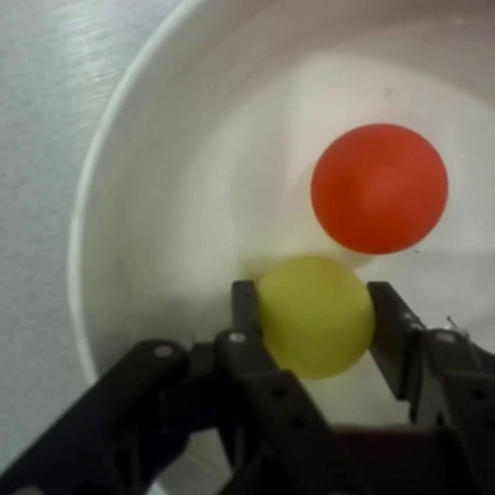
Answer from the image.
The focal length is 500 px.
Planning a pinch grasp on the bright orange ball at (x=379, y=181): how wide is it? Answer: 4.0 centimeters
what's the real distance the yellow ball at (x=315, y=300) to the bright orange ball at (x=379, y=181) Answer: 4.0 centimeters
